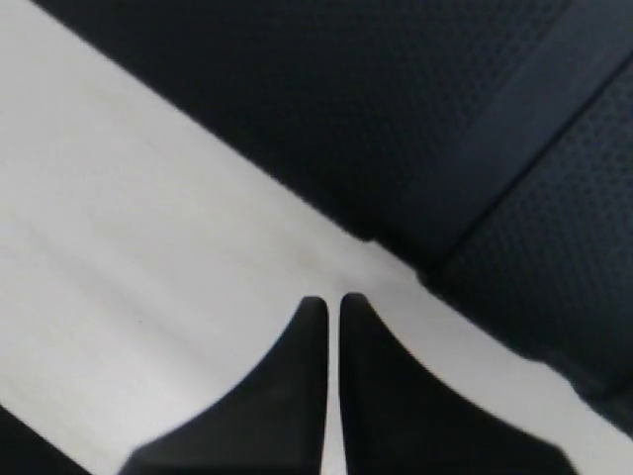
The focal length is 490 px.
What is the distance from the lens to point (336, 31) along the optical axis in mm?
129

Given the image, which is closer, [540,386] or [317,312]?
[317,312]

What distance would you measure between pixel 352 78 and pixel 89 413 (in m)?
0.158

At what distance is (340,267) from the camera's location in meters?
0.153

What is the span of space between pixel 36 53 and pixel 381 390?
0.470 feet

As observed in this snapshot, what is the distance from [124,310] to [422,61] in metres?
0.127

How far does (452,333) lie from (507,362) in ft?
0.062

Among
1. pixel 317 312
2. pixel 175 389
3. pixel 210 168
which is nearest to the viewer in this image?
pixel 317 312

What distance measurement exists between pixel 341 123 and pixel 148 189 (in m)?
0.066

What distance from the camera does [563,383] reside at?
15.0 centimetres

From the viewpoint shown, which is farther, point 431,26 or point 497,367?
point 497,367

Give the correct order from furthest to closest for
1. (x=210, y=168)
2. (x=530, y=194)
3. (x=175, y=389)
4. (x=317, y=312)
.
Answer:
(x=175, y=389), (x=210, y=168), (x=530, y=194), (x=317, y=312)

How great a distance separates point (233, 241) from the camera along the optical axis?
0.156 meters

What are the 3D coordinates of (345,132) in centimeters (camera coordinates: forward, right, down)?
(13.6, 0.8, -2.4)

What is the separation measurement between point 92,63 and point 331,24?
74mm

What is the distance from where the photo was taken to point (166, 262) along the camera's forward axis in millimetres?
162

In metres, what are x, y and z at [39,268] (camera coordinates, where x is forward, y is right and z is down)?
(0.172, -0.097, 0.018)

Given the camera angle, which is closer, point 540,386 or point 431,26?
point 431,26

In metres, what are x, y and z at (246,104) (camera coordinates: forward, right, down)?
(0.140, -0.020, -0.033)

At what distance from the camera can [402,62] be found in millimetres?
128

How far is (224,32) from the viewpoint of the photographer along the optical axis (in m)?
0.135

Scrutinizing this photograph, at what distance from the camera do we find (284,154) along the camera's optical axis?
5.60 inches

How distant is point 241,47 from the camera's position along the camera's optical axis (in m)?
0.136
